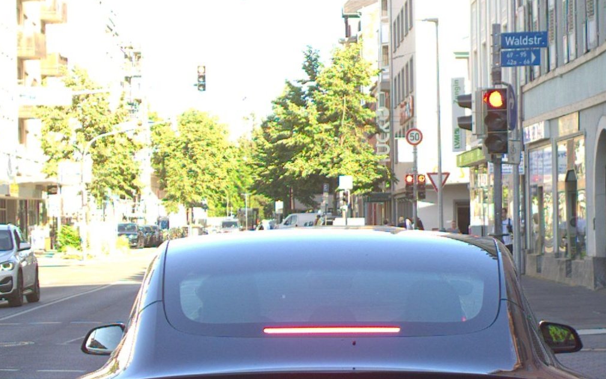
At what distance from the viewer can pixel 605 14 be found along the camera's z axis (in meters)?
43.2

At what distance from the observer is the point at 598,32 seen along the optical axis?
148ft

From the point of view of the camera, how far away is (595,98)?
45.1m

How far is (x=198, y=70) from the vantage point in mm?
64608

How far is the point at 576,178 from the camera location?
4864 cm
